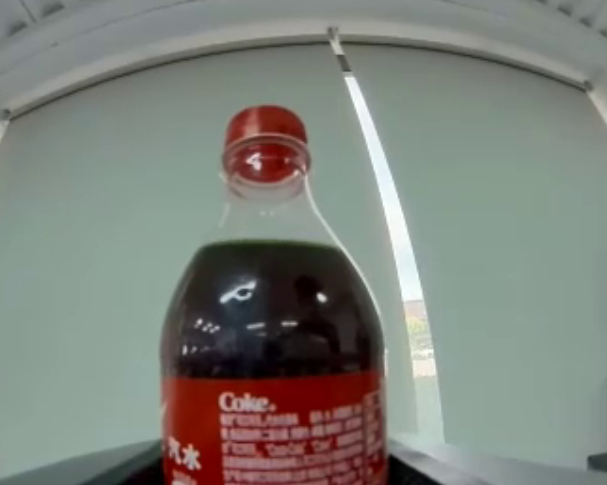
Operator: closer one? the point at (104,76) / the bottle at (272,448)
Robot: bottle at (272,448)
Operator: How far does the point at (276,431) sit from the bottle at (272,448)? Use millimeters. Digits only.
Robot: 5
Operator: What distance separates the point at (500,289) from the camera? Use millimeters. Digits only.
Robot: 822
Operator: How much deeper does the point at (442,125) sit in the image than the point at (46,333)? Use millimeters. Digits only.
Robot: 438
